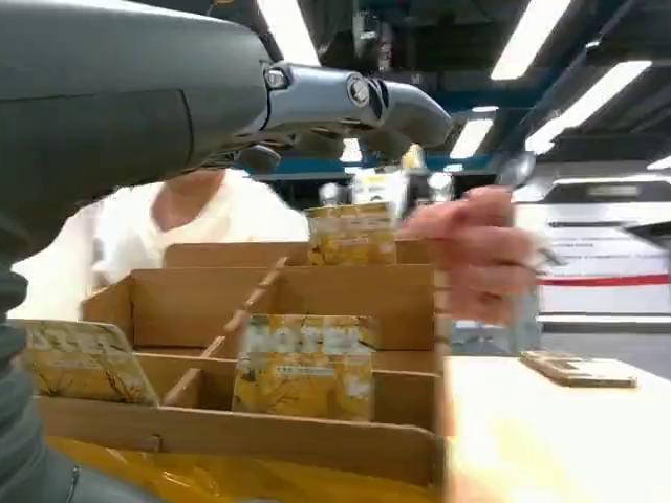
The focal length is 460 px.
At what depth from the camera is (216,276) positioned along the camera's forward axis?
0.280m

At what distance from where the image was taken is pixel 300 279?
0.269m

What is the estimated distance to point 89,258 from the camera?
71.2 centimetres

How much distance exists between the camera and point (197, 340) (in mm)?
286

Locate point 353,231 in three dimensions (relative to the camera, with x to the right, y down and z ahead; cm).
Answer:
(1.0, -1.2, 26.6)

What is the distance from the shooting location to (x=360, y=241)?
266 millimetres

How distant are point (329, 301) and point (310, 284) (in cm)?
1.5

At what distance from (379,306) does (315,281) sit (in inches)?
1.57

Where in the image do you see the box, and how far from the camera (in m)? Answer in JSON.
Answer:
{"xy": [301, 288], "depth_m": 0.270}

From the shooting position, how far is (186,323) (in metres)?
0.287

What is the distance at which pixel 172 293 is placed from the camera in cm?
28.6

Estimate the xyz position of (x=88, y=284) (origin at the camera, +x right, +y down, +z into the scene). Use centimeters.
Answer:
(-39.0, 5.2, 70.6)

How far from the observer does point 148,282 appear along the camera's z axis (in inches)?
11.37
